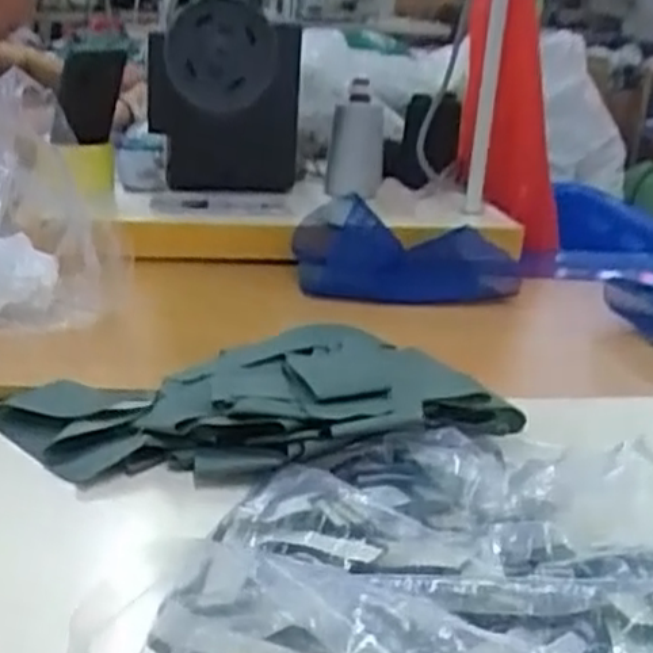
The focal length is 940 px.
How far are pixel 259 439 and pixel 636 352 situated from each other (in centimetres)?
45.5

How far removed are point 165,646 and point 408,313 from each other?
0.544m

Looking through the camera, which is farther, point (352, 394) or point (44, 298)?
point (44, 298)

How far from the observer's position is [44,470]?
1.631ft

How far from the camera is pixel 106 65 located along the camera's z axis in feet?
3.352

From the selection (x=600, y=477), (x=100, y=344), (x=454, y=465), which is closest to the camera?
(x=600, y=477)

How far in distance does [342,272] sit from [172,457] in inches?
19.72

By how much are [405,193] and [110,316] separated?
455 millimetres

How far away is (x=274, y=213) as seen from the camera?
3.464ft

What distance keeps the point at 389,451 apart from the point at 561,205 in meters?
1.738

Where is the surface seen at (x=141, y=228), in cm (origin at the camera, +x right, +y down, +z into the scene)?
(-19.4, -10.3, 97.7)

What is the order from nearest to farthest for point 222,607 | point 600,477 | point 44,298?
point 222,607 → point 600,477 → point 44,298

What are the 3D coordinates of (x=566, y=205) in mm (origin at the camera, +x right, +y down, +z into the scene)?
(533, -269, 2128)

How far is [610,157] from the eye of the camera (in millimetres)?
2272

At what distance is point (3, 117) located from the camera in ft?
2.224

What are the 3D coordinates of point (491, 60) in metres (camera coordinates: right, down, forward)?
(0.197, -0.319, 1.152)

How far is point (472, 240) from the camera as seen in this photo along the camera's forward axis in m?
1.009

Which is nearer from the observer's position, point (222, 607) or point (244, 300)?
point (222, 607)

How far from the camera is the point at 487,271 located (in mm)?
1067

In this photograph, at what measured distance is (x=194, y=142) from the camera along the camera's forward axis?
3.467 feet

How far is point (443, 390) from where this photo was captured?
54.3 centimetres

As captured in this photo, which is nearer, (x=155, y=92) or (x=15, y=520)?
(x=15, y=520)

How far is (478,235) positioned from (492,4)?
0.280 m
